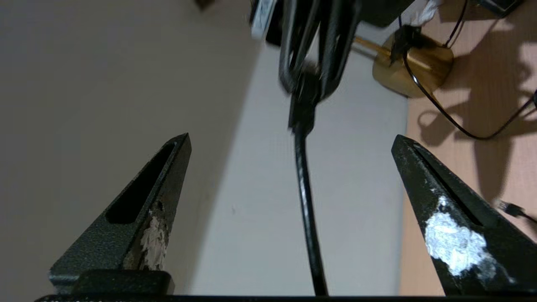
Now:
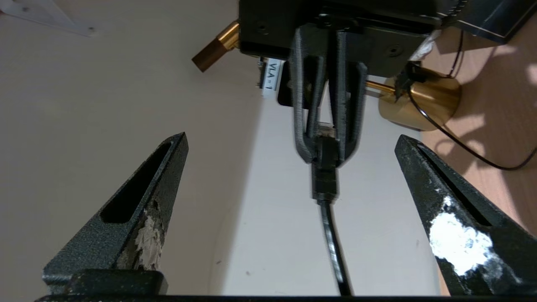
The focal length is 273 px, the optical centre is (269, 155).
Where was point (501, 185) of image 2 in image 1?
[471, 155]
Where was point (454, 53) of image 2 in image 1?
[454, 22]
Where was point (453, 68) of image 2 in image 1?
[450, 38]
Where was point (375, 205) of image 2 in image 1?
[355, 163]
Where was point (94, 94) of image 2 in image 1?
[85, 20]
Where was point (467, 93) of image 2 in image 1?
[458, 66]
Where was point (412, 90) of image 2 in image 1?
[407, 56]
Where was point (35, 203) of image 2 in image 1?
[27, 127]
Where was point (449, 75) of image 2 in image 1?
[446, 45]
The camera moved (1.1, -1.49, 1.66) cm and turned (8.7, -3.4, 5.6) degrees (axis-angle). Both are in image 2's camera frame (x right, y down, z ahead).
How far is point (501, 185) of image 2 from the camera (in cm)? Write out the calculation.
Match in image 1: (471, 155)
Lens distortion: small
Corrected for the turn = (471, 155) rotated by (-8.7, 3.4, -5.6) degrees = (500, 176)
Shift in y = 176 - 185 = -9 px, too small to triangulate
Depth by eye ≈ 44.7 cm
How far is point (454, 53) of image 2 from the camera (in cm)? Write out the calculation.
Match in image 1: (454, 22)
Lens distortion: small
Corrected for the turn = (454, 22) rotated by (-8.7, 3.4, -5.6) degrees = (454, 49)
Shift in y = 49 - 53 = -4 px, too small to triangulate
Depth by eye ≈ 60.0 cm
